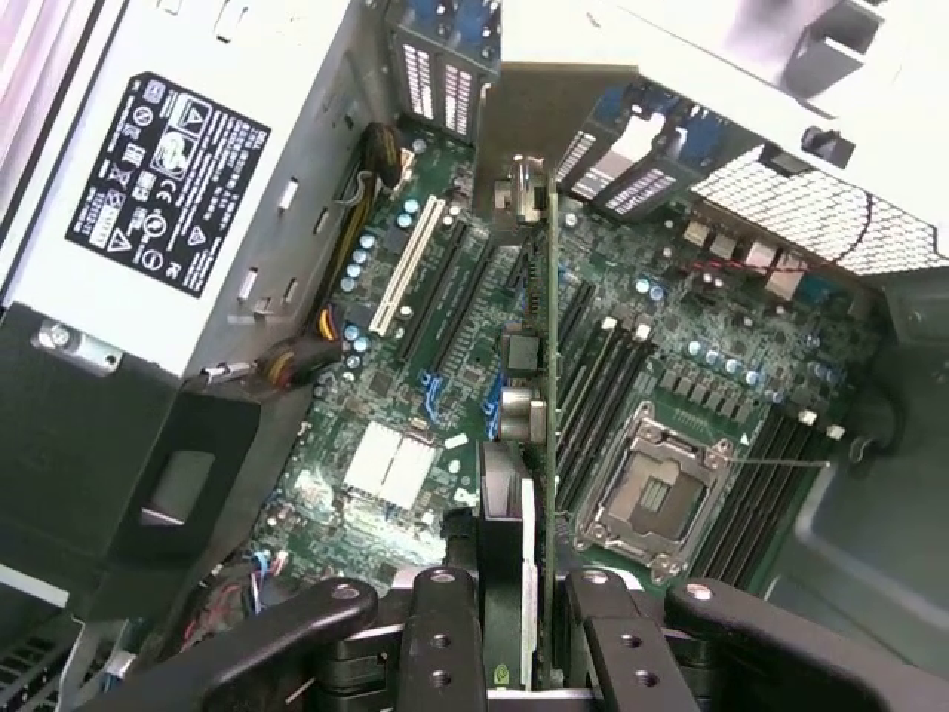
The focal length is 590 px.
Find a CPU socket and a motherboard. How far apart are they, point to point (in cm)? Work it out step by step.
CPU socket: pixel (657, 488), depth: about 36.1 cm
Motherboard: pixel (700, 334), depth: about 35.9 cm
Gap across the image: about 9.9 cm
Depth gap = 36.1 - 35.9 = 0.2 cm
Straight-line distance = sqrt(gap across the image^2 + depth gap^2) = sqrt(9.9^2 + 0.2^2) = 9.9 cm
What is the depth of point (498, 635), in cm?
11.1
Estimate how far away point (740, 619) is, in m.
0.094
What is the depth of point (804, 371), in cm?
36.3
